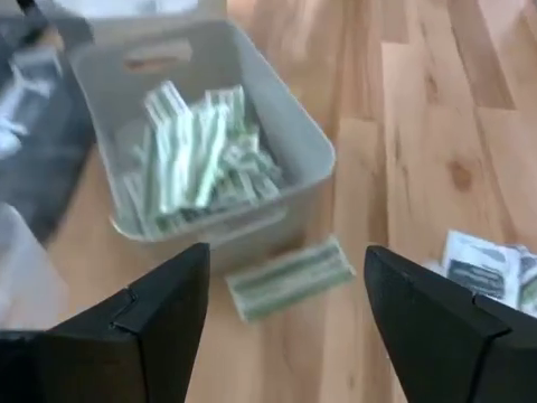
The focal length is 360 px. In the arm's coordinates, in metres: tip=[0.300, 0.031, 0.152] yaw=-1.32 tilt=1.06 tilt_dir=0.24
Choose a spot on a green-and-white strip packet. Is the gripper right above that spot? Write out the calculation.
Green-and-white strip packet: pixel (273, 286)
Spot straight below the gripper: (275, 392)
Offset right in the picture ≈ 0.000 m
Offset up in the picture ≈ 0.066 m
Picture right, in the arm's axes = (cos(yaw), sin(yaw)) = (cos(-1.32), sin(-1.32)) = (0.248, -0.969)
Picture up, in the arm's axes = (-sin(yaw), cos(yaw)) = (0.969, 0.248)
Move = offset right · picture right + offset up · picture up = 0.000 · (0.248, -0.969) + 0.066 · (0.969, 0.248) = (0.064, 0.016) m
Target = tip + move = (0.300, 0.031) + (0.064, 0.016) = (0.364, 0.047) m
Distance to move = √(0.064² + 0.016²) = 0.066 m
Lined up (within 0.02 m)? 0.066 ≥ 0.02, so no
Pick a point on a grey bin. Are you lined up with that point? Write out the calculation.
Grey bin: pixel (214, 55)
Spot straight below the gripper: (275, 392)
Offset right in the picture ≈ -0.049 m
Offset up in the picture ≈ 0.260 m
Picture right, in the arm's axes = (cos(yaw), sin(yaw)) = (cos(-1.32), sin(-1.32)) = (0.248, -0.969)
Picture up, in the arm's axes = (-sin(yaw), cos(yaw)) = (0.969, 0.248)
Move = offset right · picture right + offset up · picture up = -0.049 · (0.248, -0.969) + 0.260 · (0.969, 0.248) = (0.240, 0.112) m
Target = tip + move = (0.300, 0.031) + (0.240, 0.112) = (0.540, 0.143) m
Distance to move = √(0.240² + 0.112²) = 0.265 m
Lined up (within 0.02 m)? 0.265 ≥ 0.02, so no
